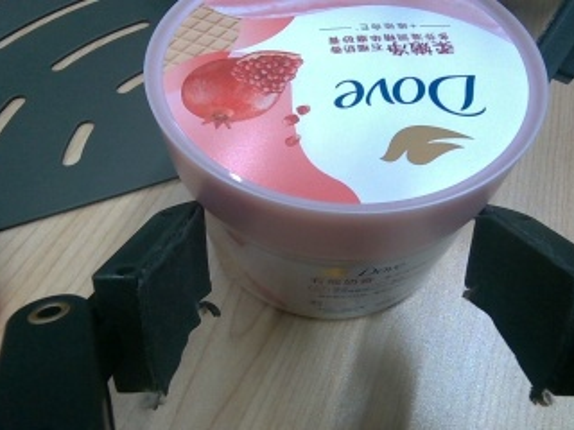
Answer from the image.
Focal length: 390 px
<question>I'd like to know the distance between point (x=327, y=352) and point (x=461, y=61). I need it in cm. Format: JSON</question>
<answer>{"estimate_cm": 9.2}</answer>
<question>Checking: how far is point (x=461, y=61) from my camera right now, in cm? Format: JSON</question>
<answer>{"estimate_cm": 7.9}</answer>
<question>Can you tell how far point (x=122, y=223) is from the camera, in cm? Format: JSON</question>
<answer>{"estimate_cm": 15.2}</answer>
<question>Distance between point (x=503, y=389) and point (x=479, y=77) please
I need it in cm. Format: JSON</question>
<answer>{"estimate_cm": 9.6}</answer>
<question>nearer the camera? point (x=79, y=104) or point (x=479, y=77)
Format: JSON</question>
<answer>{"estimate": "point (x=479, y=77)"}</answer>
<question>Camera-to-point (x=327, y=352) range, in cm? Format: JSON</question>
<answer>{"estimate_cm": 12.5}</answer>
